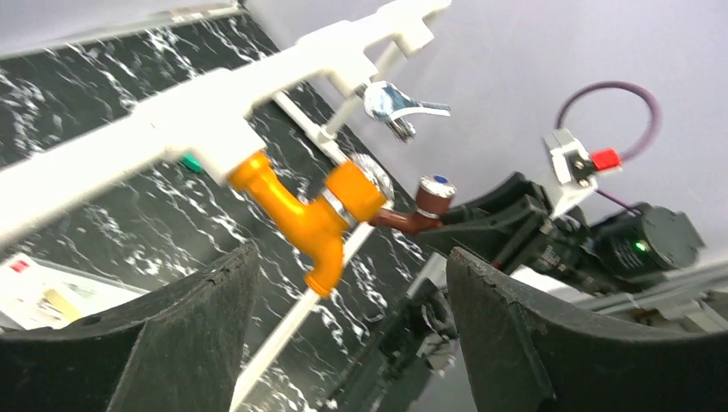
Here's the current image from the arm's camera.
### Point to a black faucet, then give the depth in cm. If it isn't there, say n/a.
n/a

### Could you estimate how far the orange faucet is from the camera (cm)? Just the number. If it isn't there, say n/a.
22.3

